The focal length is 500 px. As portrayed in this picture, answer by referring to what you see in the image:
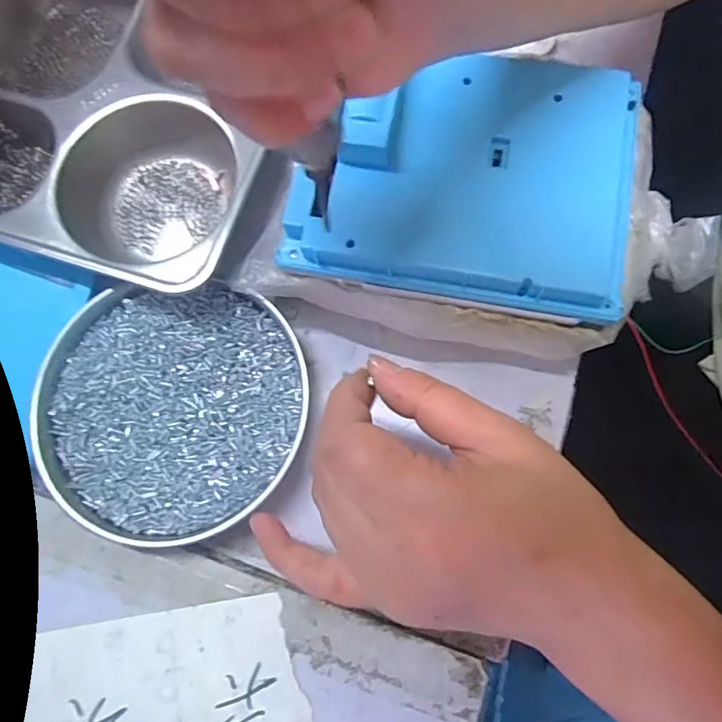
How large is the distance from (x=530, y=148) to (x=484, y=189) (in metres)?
0.032

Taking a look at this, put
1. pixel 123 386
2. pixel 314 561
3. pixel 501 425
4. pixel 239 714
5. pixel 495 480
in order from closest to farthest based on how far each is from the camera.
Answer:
pixel 495 480, pixel 501 425, pixel 314 561, pixel 239 714, pixel 123 386

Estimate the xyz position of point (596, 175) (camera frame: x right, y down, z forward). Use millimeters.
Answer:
(114, -90, 242)

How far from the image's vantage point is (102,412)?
0.864 feet

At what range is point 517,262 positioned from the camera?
8.89 inches

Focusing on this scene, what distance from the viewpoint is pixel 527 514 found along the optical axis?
0.149 metres

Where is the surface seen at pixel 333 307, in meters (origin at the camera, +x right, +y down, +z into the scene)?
(-0.014, -0.027, 0.252)

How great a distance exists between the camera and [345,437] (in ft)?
0.543

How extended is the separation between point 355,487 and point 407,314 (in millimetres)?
109

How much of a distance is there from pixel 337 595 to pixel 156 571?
0.108 meters

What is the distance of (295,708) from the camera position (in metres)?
0.231

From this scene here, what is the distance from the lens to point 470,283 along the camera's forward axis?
0.230 meters

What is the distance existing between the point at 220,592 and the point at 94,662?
0.214ft

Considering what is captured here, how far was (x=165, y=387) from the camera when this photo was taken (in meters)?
0.267

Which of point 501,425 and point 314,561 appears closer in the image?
point 501,425

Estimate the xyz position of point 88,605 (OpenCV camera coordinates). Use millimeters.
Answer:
(-133, 119, 245)

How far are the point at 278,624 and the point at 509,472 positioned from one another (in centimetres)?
14.9

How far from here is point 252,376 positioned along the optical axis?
26.9 centimetres

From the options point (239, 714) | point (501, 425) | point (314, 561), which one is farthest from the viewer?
point (239, 714)

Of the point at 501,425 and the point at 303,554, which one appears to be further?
the point at 303,554

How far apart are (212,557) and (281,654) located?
56mm

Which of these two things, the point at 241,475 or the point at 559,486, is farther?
the point at 241,475

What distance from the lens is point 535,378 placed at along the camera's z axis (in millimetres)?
271
